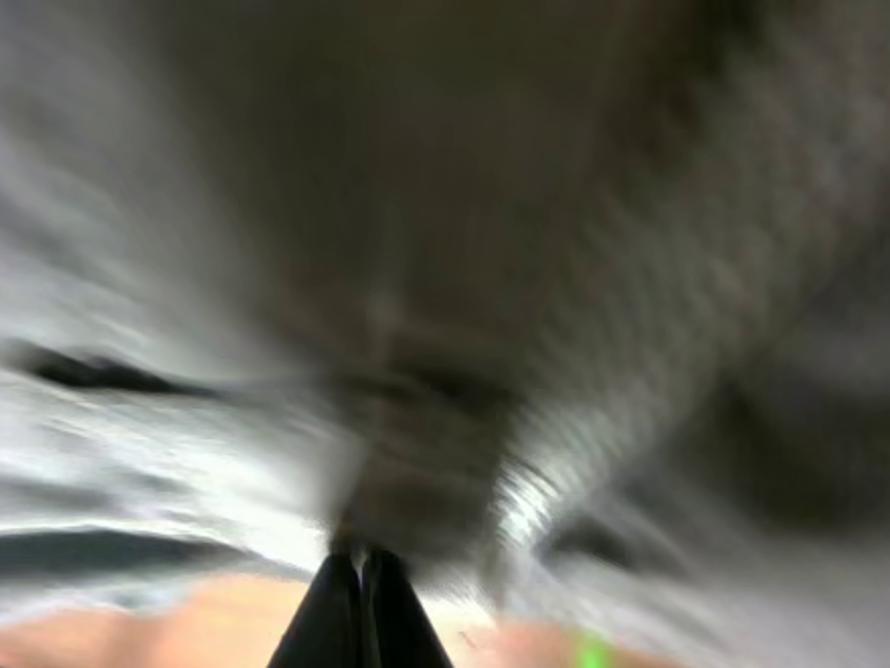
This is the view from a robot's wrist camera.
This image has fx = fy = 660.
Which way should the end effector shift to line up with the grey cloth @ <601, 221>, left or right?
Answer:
Pretty sure it's right.
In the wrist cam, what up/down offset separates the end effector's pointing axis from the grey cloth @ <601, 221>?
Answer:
Moving 0.057 m up aligns it.
